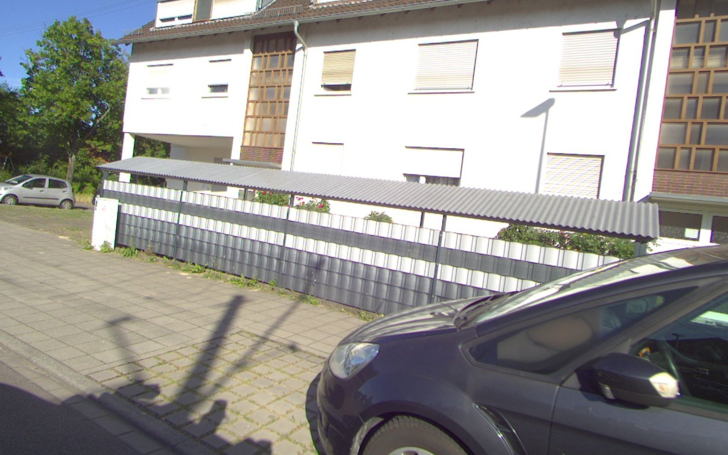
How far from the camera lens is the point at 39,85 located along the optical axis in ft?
87.9

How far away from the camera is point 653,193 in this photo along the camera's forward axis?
8958 mm

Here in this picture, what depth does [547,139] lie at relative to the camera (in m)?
10.6

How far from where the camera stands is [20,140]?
140 feet

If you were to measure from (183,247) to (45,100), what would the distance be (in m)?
24.7

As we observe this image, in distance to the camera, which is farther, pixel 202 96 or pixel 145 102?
pixel 145 102

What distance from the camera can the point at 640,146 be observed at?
9.67 m

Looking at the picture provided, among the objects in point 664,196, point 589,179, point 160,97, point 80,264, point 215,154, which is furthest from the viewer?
point 215,154

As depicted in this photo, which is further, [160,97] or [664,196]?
[160,97]

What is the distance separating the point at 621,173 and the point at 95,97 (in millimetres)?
32458

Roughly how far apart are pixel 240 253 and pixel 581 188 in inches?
302

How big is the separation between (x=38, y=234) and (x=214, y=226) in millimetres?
5262

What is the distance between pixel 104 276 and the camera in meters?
6.99

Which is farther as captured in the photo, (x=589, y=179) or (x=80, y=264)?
(x=589, y=179)

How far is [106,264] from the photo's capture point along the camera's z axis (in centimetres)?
789

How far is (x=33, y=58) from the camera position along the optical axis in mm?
27450

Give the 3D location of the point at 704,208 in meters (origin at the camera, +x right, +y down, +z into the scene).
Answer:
(6.89, -0.37, 9.12)

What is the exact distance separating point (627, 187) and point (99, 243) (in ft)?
36.2

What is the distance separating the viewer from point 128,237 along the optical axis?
889cm

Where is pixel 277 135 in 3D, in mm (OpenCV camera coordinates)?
(-2979, -3037, 15472)

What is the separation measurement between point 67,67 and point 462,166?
2762 centimetres

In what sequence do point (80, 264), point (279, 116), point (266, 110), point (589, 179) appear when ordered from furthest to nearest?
point (266, 110) → point (279, 116) → point (589, 179) → point (80, 264)

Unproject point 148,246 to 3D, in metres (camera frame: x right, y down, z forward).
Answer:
(-4.14, 0.35, 8.66)
